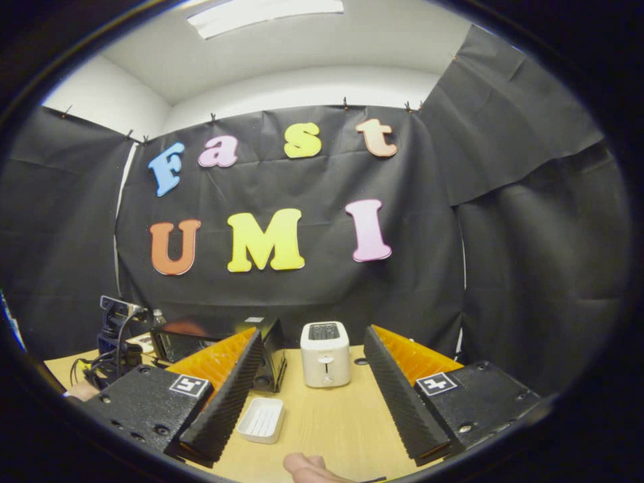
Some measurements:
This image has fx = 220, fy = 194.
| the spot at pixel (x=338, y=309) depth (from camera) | 91.0 cm |
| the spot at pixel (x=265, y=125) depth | 101.9 cm |
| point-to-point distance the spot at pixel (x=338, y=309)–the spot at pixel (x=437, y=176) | 89.8 cm |
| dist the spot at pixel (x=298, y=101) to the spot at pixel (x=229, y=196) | 83.3 cm |
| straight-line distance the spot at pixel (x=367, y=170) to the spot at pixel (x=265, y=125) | 63.4 cm |
